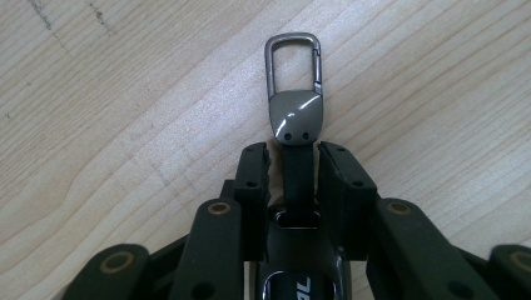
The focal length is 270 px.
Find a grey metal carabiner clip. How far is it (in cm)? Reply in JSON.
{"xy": [296, 105], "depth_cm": 8.7}
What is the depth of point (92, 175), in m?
0.124
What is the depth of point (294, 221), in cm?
9.2
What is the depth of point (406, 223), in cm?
6.4
